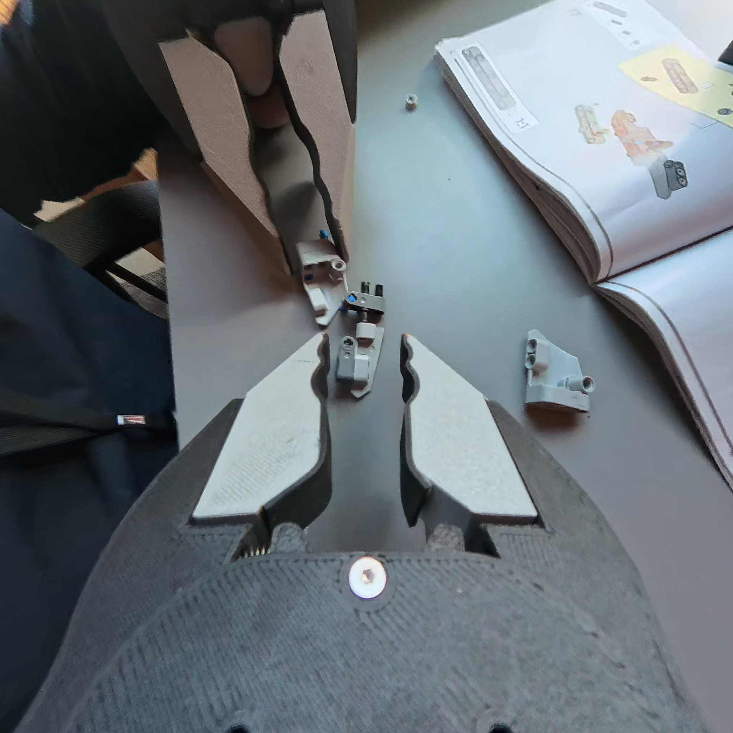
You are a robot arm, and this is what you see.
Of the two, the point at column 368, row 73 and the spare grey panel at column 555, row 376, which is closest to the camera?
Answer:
The spare grey panel at column 555, row 376 sits closer.
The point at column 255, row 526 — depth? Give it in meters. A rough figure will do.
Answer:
About 0.06 meters from the camera.
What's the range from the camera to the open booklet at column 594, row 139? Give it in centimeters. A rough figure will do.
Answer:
It's roughly 16 centimeters from the lens.
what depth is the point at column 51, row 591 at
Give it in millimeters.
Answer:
155 millimeters, roughly.
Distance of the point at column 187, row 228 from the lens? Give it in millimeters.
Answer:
Close to 210 millimeters.
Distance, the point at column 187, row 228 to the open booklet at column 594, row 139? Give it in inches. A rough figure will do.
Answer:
My estimate is 10 inches.
